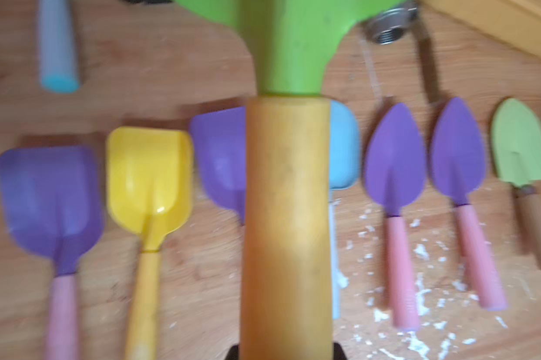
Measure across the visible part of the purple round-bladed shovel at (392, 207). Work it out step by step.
Physical size ≈ 18.8 cm
Edge pixels: (389, 299), (397, 104)
Size in pixels = √((397 - 389)² + (299 - 104)²) = 195 px
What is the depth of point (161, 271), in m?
0.267
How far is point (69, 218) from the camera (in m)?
0.245
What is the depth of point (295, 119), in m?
0.064
